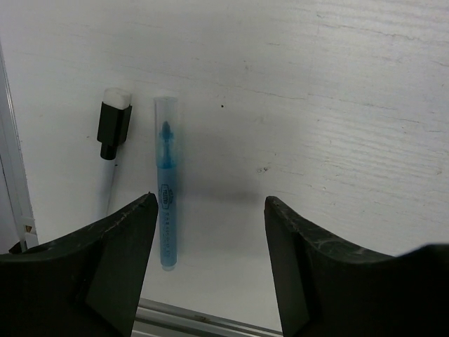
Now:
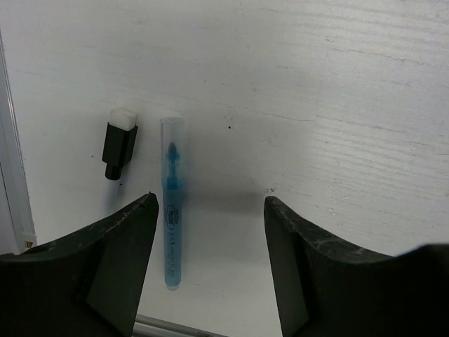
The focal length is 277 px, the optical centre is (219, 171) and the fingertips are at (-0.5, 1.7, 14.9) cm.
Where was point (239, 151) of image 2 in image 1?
[232, 130]
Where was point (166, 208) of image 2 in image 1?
[160, 188]
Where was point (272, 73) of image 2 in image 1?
[264, 50]
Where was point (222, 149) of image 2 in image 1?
[215, 129]
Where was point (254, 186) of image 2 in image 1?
[247, 166]
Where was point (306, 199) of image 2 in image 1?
[299, 178]
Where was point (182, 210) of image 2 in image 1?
[176, 190]
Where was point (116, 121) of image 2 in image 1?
[110, 100]
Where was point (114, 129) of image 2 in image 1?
[108, 108]
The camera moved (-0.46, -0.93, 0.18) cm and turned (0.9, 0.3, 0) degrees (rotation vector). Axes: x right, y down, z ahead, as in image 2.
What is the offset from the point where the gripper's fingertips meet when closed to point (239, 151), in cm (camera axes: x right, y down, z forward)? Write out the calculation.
In image 1: (232, 130)
Lens distortion: small
With the camera's turn undone = (232, 130) rotated by (-0.9, -0.3, 0) degrees = (231, 134)
Parallax in y = 134 - 151 = -17 px
Pixels from centre = 134 - 171 = -37 px
Depth = (focal length * move down - pixels from centre * move ahead) / parallax = (277 * (-0.93) - (-37) * 0.18) / (-17) = (-257.61 - (-6.66)) / (-17) = -250.95 / (-17) = 14.8 cm
Right of the camera = (x - centre x) * depth / focal length = (239 - 219) * 14.8 / 277 = 1.1 cm
Down from the camera = (y - centre y) * depth / focal length = (151 - 171) * 14.8 / 277 = -1.1 cm
Offset = (right, down, depth) - fingertips = (1.1, -1.1, 14.8) - (-0.5, 1.7, 14.9) = (1.6, -2.8, -0.1) cm
Between the fingers? no
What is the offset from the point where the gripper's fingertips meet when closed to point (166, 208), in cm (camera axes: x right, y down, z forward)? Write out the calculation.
In image 1: (160, 188)
Lens distortion: small
With the camera's turn undone = (160, 188) rotated by (-0.9, -0.3, 0) degrees = (158, 192)
Parallax in y = 192 - 208 = -16 px
Pixels from centre = 192 - 171 = 21 px
Depth = (focal length * move down - pixels from centre * move ahead) / parallax = (277 * (-0.93) - 21 * 0.18) / (-16) = (-257.61 - 3.78) / (-16) = -261.39 / (-16) = 16.3 cm
Right of the camera = (x - centre x) * depth / focal length = (166 - 219) * 16.3 / 277 = -3.1 cm
Down from the camera = (y - centre y) * depth / focal length = (208 - 171) * 16.3 / 277 = 2.2 cm
Offset = (right, down, depth) - fingertips = (-3.1, 2.2, 16.3) - (-0.5, 1.7, 14.9) = (-2.6, 0.5, 1.4) cm
Between the fingers? maybe
